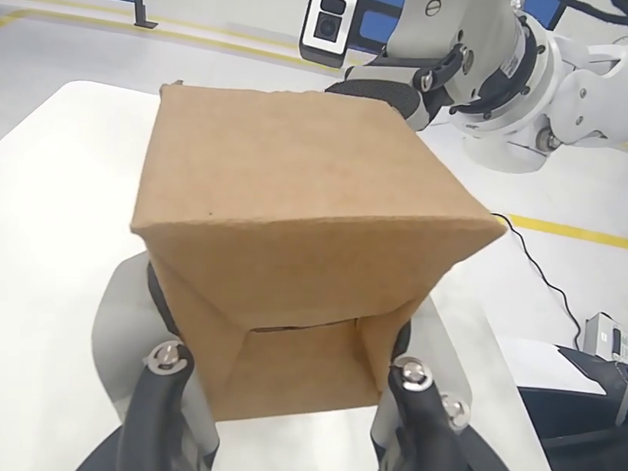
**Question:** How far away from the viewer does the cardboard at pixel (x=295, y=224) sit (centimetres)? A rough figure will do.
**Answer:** 7 centimetres

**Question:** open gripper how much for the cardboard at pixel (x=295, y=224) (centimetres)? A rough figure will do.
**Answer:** 7 centimetres

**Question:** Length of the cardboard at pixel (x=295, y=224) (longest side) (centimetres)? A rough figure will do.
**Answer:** 11 centimetres

